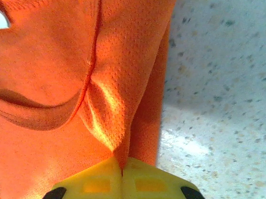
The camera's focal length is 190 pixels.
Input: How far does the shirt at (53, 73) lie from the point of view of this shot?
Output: 12.9 centimetres.
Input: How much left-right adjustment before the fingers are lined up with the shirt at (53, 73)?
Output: 4.8 centimetres left.
